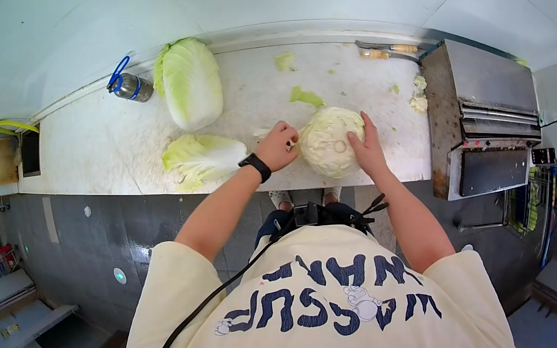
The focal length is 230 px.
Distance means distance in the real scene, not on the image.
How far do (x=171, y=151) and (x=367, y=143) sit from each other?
53.2 centimetres

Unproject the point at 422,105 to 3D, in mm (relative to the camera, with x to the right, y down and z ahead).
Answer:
(429, -204, 560)

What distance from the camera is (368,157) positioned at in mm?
471

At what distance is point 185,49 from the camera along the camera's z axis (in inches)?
19.20

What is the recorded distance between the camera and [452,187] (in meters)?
0.493

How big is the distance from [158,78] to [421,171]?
2.654 ft

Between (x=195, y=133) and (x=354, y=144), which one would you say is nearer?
(x=354, y=144)

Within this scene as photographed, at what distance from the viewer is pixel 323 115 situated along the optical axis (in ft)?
1.743

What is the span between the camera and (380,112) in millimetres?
592

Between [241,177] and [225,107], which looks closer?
[241,177]

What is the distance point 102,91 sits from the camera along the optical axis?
2.190 feet

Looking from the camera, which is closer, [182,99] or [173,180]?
[182,99]

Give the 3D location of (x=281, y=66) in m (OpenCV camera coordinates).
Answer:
(0.009, -0.306, 0.600)

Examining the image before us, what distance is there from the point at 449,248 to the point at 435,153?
368 mm

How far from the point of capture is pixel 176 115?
0.517 metres

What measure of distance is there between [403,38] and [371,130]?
1.104ft

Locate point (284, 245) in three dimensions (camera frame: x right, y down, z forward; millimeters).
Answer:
(10, 120, 369)

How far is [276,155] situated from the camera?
20.12 inches

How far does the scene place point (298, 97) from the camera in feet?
1.966

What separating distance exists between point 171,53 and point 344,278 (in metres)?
0.629

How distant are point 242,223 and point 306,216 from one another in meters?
1.113
